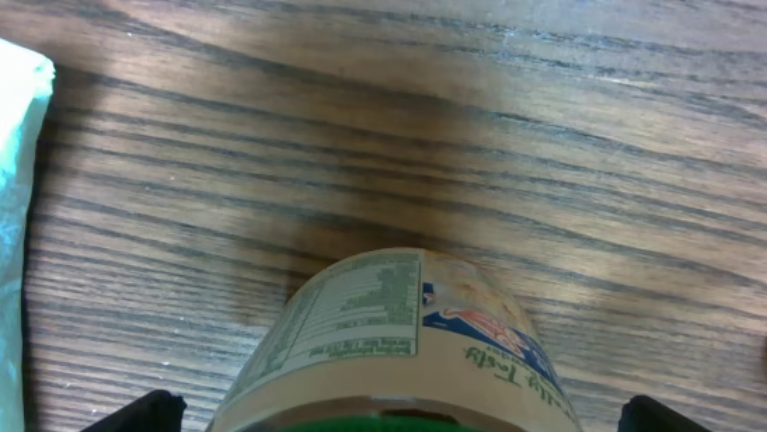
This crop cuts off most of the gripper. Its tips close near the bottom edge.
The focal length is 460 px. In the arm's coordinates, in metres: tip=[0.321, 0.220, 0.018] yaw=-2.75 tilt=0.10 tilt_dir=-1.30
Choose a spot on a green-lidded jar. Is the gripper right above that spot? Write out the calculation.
Green-lidded jar: at (396, 406)
Going straight down, the gripper lands at: (410, 352)
Gap right in the image ≈ -0.002 m
Gap up in the image ≈ 0.026 m (measured in the arm's xy plane; from this camera angle, the point appears below the landing spot)
Image right, in the arm's axes = (cos(yaw), sin(yaw)) = (cos(-2.75), sin(-2.75)) = (-0.924, -0.382)
Image up, in the arm's axes = (-sin(yaw), cos(yaw)) = (0.382, -0.924)
Move = gap right × image right + gap up × image up = -0.002 × (-0.924, -0.382) + 0.026 × (0.382, -0.924) = (0.012, -0.023) m
Goal = tip + move = (0.321, 0.220) + (0.012, -0.023) = (0.333, 0.197) m
Distance to move = √(0.012² + (-0.023)²) = 0.026 m
Lined up (within 0.02 m)? 0.026 ≥ 0.02, so no
